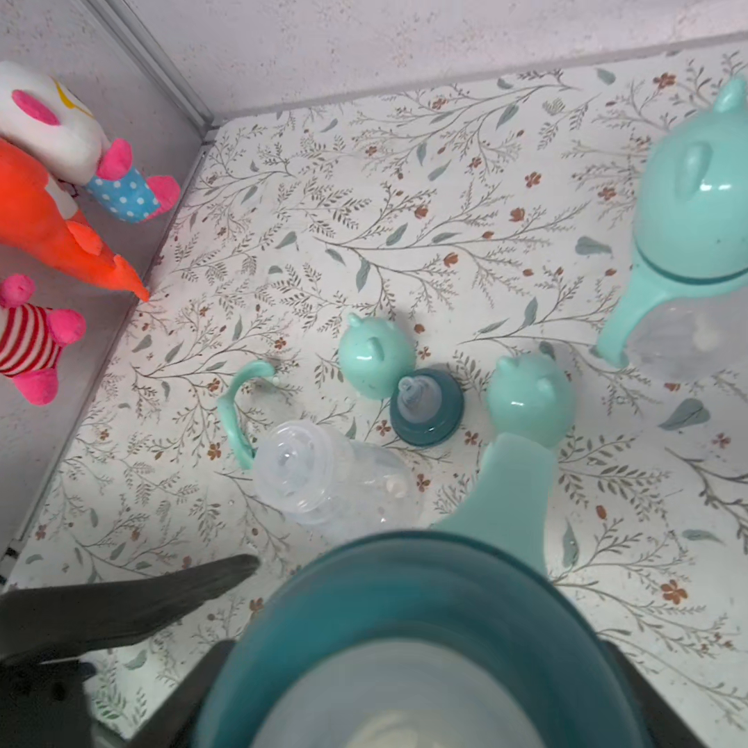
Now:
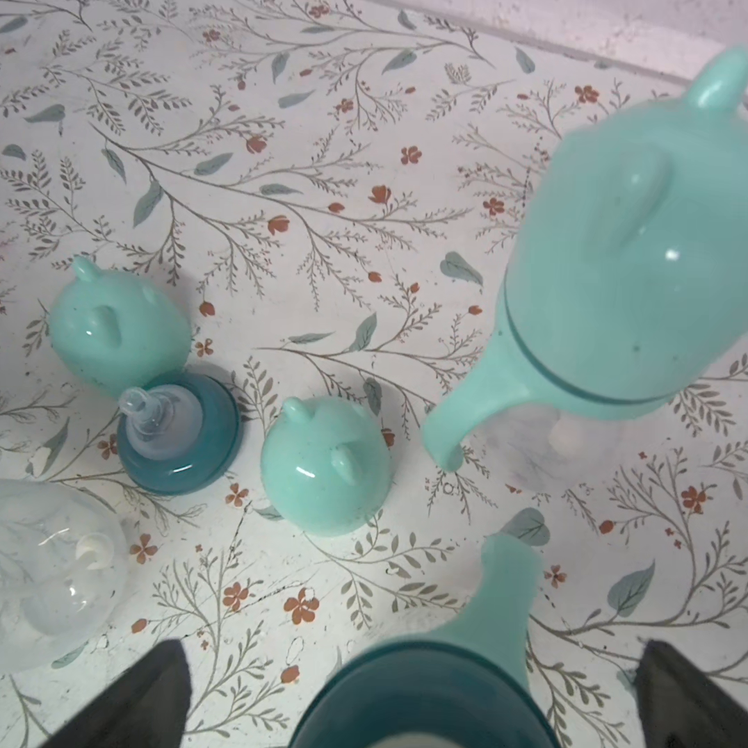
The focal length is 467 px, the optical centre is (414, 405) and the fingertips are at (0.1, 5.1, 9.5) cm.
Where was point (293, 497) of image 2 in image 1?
[515, 421]
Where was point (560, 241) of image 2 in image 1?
[659, 204]
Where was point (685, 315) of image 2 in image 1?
[737, 218]
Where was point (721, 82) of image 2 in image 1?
[731, 94]
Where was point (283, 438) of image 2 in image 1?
[500, 384]
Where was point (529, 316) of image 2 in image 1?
[654, 247]
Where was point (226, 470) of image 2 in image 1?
[460, 425]
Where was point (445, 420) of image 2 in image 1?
[609, 334]
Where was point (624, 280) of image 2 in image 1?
[700, 210]
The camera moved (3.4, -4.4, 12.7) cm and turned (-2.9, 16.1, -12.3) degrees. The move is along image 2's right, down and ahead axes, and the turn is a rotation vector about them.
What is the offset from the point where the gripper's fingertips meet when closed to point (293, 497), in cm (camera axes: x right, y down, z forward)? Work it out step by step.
Same point in image 1: (515, 421)
Lens distortion: small
With the camera's turn undone = (515, 421) rotated by (2.9, -16.1, 12.3) degrees = (380, 404)
Parallax in y = 404 - 497 = -93 px
Pixels from centre = 404 - 405 = -1 px
Depth = (focal length · move down - pixels from centre · move ahead) / parallax = (467 · (-4.4) - (-1) · 12.7) / (-93) = (-2054.8 - (-12.7)) / (-93) = -2042.1 / (-93) = 22.0 cm
Right of the camera ≈ -5.7 cm
Down from the camera ≈ 4.0 cm
Offset = (right, down, depth) - fingertips = (-5.7, 4.0, 22.0) - (0.1, 5.1, 9.5) = (-5.8, -1.1, 12.5) cm
Between the fingers? no
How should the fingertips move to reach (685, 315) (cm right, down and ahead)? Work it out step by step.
Same point in image 1: (737, 218)
Lens distortion: small
With the camera's turn undone = (737, 218) rotated by (2.9, -16.1, 12.3) degrees = (604, 271)
Parallax in x = 604 - 685 = -81 px
Pixels from centre = 604 - 414 = 190 px
Depth = (focal length · move right - pixels from centre · move ahead) / parallax = (467 · 3.4 - 190 · 12.7) / (-81) = (1587.8 - 2413) / (-81) = -825.2 / (-81) = 10.2 cm
Right of the camera ≈ 6.0 cm
Down from the camera ≈ -1.8 cm
Offset = (right, down, depth) - fingertips = (6.0, -1.8, 10.2) - (0.1, 5.1, 9.5) = (5.9, -6.9, 0.7) cm
Between the fingers? no
